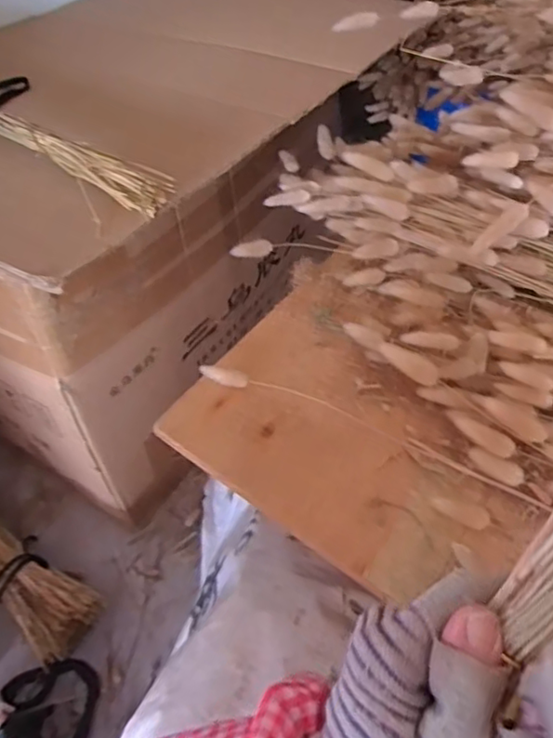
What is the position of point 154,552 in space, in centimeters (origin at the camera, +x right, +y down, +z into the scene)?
(-20.5, 29.4, 111.9)

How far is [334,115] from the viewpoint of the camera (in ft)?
3.73

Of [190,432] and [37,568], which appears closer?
[190,432]

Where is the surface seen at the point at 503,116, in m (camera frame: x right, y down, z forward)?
(0.228, -0.255, 0.573)

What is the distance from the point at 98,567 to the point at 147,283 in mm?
546

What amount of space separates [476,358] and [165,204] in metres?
0.31

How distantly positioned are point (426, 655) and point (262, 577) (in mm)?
312

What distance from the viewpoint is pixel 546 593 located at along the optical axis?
0.24 m

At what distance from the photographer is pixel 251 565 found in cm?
57.4

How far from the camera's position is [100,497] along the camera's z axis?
3.431ft

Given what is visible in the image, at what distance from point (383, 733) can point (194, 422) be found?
310 mm

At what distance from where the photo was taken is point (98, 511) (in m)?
1.15

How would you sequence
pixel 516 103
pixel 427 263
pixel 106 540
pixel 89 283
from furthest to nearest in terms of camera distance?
pixel 106 540 > pixel 89 283 > pixel 427 263 > pixel 516 103

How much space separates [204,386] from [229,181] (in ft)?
1.50

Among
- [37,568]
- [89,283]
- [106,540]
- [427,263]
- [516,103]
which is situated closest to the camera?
[516,103]

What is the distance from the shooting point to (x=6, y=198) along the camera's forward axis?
2.248ft

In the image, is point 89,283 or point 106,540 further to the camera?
point 106,540

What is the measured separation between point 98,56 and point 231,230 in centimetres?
40.9

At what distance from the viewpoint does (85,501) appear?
1160 mm

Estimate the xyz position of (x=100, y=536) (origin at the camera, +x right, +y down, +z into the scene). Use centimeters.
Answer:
(-30.5, 27.5, 114.8)

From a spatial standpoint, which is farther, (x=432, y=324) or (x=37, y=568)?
(x=37, y=568)

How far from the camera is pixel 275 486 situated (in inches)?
19.46

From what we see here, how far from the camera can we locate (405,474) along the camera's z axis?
491 millimetres
